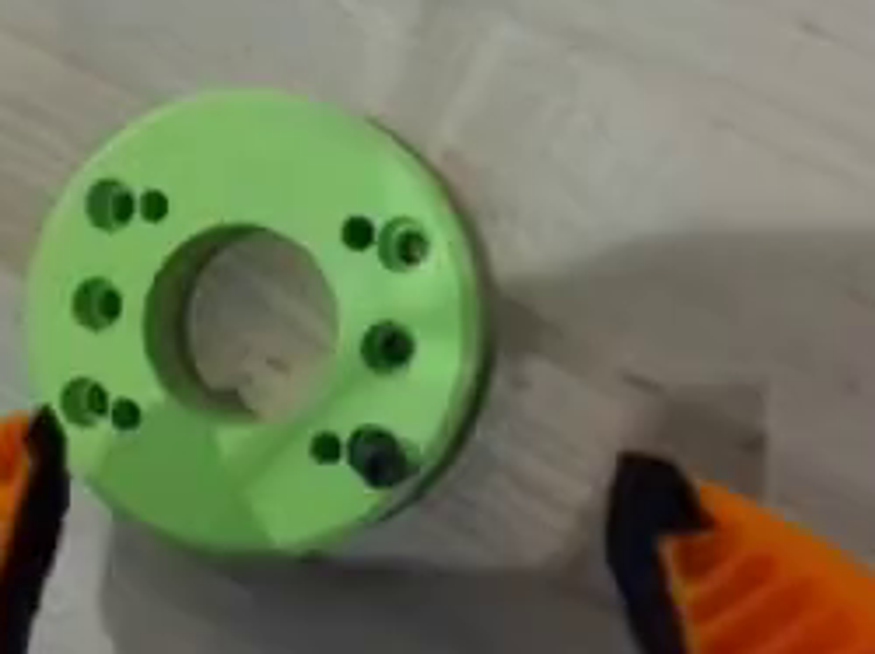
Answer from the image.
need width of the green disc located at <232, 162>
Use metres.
0.088 m wide.
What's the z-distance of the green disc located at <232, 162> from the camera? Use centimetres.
The camera is 23.7 cm from the green disc located at <232, 162>.
